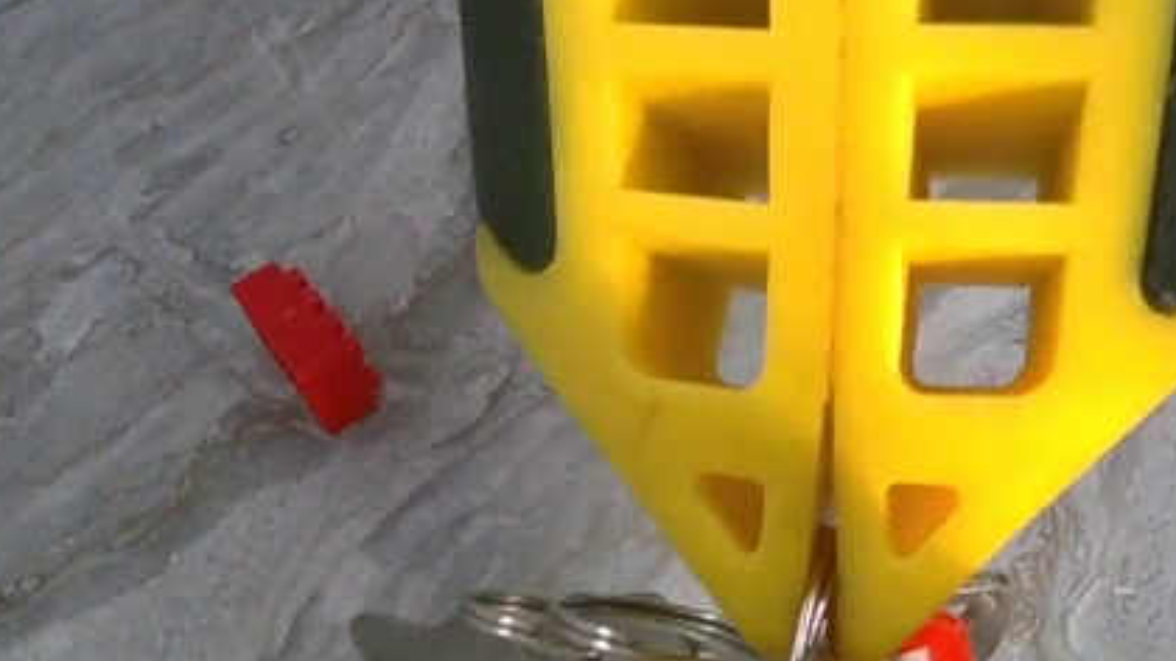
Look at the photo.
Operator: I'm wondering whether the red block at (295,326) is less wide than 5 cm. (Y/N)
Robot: Y.
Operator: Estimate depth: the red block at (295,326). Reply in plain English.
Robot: The red block at (295,326) appears at a camera distance of 37.9 cm.
